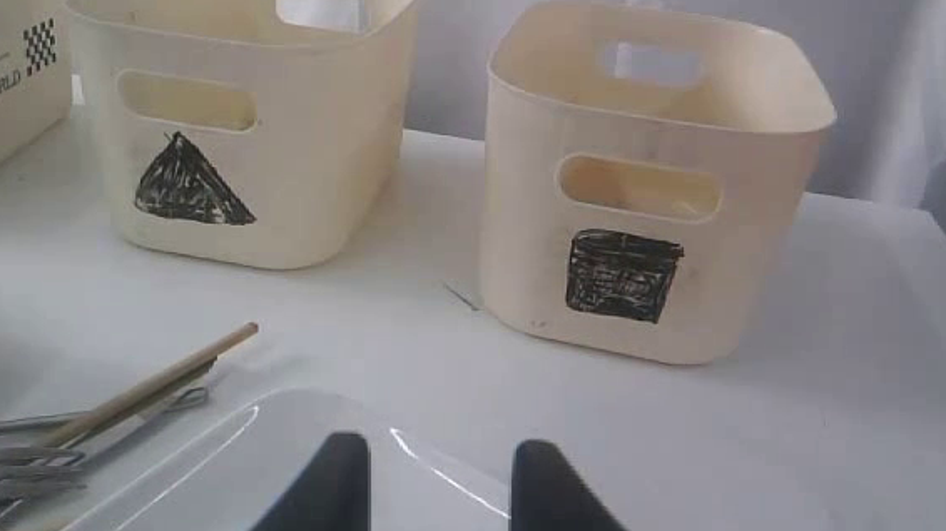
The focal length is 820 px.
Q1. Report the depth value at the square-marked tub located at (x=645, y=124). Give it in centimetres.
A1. Approximately 34.9 cm.

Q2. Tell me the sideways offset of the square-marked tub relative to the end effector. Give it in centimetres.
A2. Right by 8.9 cm.

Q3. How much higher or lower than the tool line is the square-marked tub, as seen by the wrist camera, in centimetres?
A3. Up by 1.0 cm.

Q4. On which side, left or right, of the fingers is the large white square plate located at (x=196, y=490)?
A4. Left.

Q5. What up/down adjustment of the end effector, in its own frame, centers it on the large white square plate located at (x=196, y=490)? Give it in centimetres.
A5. Down by 12.6 cm.

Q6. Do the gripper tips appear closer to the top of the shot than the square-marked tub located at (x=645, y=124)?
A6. No.

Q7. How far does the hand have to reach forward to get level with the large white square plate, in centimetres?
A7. Approximately 18.3 cm.

